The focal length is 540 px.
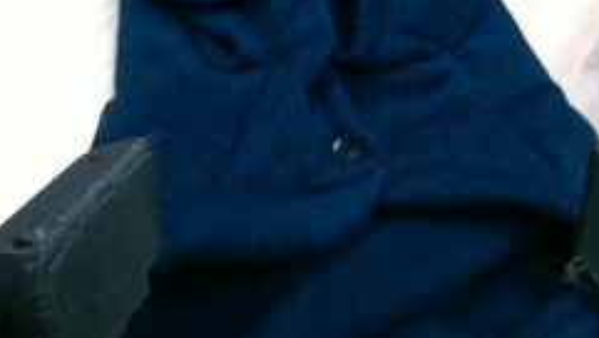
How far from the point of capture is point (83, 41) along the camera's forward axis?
0.830 feet

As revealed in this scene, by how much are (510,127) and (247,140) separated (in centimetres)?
10.5

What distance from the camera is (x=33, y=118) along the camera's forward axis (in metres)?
0.226

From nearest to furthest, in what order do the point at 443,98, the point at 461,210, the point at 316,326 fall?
the point at 316,326
the point at 461,210
the point at 443,98

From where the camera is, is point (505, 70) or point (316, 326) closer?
point (316, 326)

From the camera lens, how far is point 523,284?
0.182m

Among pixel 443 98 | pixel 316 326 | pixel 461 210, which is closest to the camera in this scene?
pixel 316 326

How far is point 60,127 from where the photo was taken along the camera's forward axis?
224mm

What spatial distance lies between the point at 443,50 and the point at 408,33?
1.7 cm

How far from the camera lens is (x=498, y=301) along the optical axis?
0.180 meters

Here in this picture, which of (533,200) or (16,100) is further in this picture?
(16,100)

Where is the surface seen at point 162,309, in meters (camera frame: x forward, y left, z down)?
(0.171, 0.042, 0.043)

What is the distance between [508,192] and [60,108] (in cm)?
18.2

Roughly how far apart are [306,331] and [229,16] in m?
0.147

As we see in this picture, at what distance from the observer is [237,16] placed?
0.805 feet

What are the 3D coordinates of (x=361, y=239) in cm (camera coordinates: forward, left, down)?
(18.5, -2.1, 2.4)

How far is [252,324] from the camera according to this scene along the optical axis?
16.9 cm

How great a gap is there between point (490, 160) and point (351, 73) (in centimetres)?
6.8

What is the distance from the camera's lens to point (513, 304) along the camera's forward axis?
0.179 meters

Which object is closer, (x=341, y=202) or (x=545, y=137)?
(x=341, y=202)

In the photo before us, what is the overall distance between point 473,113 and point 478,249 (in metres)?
0.061

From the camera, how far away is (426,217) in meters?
0.191

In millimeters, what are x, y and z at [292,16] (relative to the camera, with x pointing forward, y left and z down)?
(233, 3, -67)
